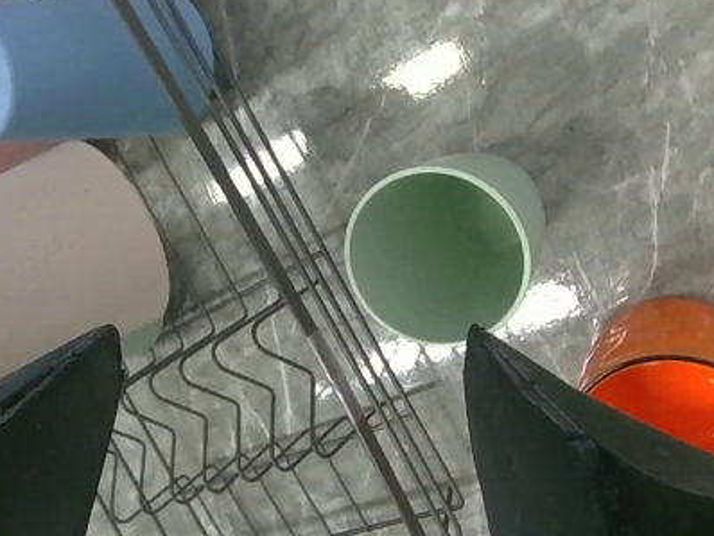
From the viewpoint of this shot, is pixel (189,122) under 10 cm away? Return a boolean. False
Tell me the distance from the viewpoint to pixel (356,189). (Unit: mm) Roughly 413 mm.
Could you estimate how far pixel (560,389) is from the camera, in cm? Roughly 11.0 cm.
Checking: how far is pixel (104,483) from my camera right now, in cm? It's about 58.3 cm away.
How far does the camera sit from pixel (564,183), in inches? The camera is 14.4 in from pixel (564,183).
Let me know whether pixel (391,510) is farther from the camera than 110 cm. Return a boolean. False
